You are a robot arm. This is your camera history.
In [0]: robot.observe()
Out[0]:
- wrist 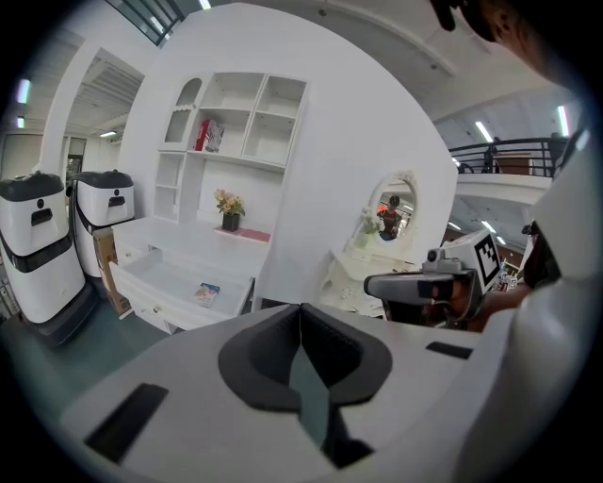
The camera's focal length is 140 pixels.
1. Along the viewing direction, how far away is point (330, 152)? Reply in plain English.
It's 999mm away.
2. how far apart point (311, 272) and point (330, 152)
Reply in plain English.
I get 1026mm.
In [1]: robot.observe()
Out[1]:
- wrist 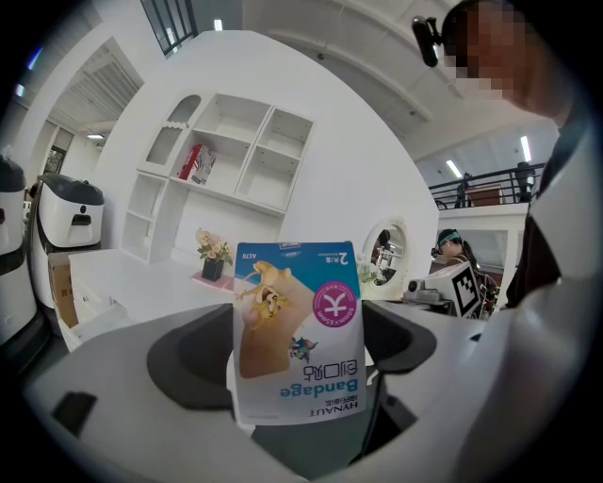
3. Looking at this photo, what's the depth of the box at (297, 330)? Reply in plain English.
It's about 84mm away.
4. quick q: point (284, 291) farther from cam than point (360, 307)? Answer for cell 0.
Yes.
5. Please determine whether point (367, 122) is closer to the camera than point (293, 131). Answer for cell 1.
No.
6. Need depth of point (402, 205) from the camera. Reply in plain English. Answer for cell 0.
1165mm from the camera.
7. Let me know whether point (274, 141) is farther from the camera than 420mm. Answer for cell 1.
Yes.
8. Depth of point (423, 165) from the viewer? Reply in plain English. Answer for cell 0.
About 1048mm from the camera.
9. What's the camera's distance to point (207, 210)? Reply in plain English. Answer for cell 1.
Roughly 868mm.
